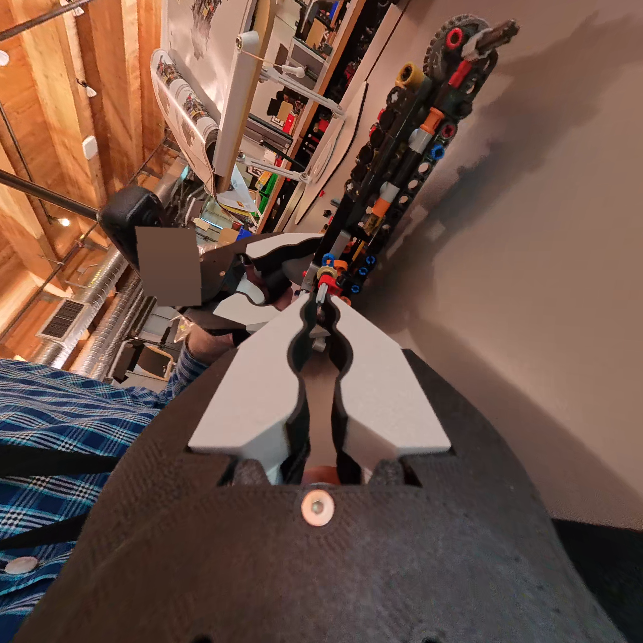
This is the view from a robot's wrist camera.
Is pixel 129,259 less than 30 cm out from the lens?

Yes.

Find the real distance, not the image one, between pixel 5,116 and pixel 129,259. Roughly is fine.

429 cm.

please estimate depth for pixel 5,116
Roughly is fine.

264 cm.

